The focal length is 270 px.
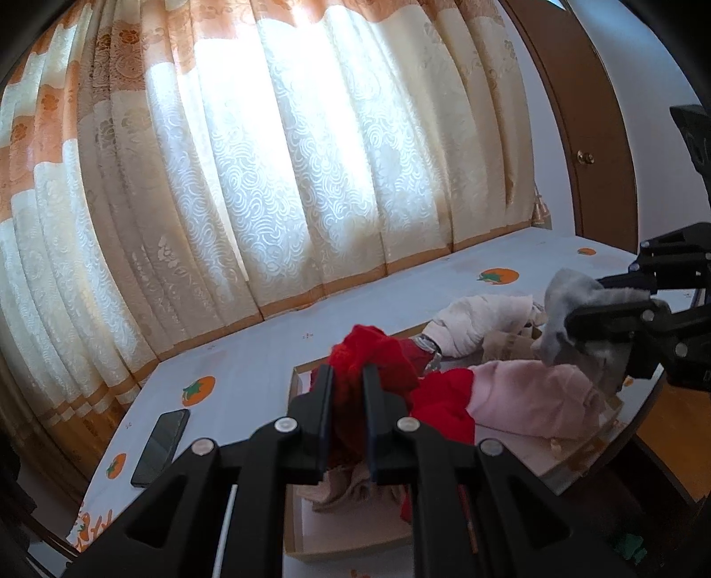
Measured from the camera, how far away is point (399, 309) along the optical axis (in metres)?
0.48

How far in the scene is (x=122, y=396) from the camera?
532 millimetres

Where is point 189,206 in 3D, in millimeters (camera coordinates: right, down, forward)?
(-325, -202, 464)

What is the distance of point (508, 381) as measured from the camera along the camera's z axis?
20.1cm

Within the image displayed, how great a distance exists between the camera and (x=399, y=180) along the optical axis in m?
0.55

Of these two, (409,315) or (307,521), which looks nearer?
(307,521)

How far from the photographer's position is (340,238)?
582mm

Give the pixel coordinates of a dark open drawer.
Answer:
(631, 525)

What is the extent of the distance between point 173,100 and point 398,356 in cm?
65.4

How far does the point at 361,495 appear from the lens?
6.71 inches

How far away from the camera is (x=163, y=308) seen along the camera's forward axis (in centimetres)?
54.5

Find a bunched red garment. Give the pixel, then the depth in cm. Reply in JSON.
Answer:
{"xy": [378, 351], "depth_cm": 12.3}

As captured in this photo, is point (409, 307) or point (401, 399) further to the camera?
point (409, 307)

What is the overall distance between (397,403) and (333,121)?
564mm

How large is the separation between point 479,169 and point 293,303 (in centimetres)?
56.2

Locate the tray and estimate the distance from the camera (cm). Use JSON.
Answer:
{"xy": [296, 511], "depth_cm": 18.2}

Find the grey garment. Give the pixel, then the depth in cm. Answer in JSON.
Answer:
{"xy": [565, 298], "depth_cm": 10.6}

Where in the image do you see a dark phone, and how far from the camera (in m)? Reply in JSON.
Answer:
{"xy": [160, 440], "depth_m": 0.308}

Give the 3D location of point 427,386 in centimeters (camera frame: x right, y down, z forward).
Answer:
(6.9, 7.0, 22.0)

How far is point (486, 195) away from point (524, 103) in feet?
1.14

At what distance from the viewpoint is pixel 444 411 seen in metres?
0.19

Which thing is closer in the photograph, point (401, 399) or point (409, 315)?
point (401, 399)
